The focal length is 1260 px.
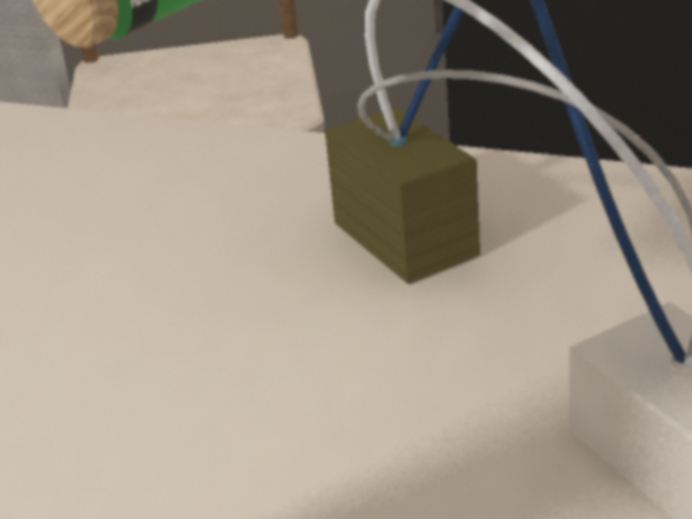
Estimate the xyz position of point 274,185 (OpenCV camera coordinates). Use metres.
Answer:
(-0.065, -0.067, 1.147)

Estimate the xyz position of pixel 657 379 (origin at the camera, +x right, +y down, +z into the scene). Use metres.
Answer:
(0.186, 0.072, 0.750)

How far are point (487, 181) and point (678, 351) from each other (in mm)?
395

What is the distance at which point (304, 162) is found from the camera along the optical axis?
3.872 ft

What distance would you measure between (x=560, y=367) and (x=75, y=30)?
1.404 feet

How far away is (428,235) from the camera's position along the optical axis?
97.5cm

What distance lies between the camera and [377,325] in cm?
94.7

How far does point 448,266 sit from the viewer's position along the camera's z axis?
3.283 ft

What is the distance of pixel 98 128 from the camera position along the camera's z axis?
128.2 cm

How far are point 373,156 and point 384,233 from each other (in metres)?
0.062

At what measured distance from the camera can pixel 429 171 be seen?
95.2cm

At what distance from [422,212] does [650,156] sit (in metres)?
0.283

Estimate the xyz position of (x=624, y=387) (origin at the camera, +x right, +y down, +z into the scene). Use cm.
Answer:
(16.6, 7.7, 74.9)

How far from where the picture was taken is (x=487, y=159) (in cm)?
115.4

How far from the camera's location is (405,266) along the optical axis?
3.216ft

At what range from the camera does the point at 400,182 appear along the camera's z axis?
3.090 ft
